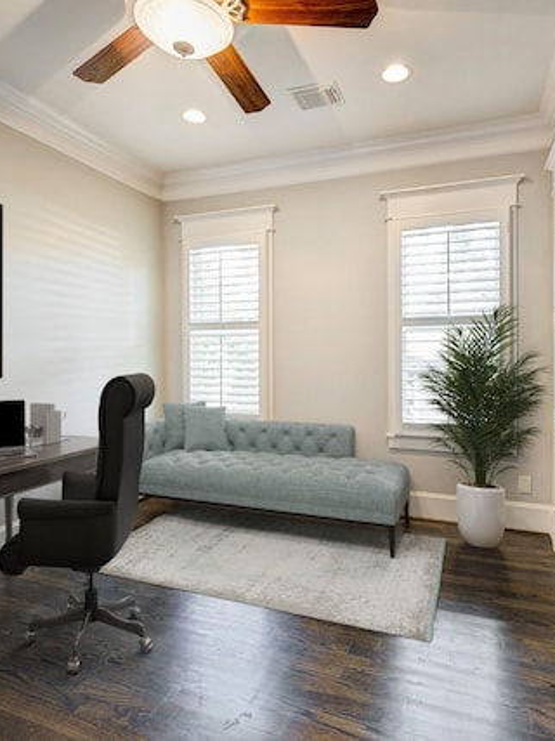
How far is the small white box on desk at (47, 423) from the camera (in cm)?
287.9
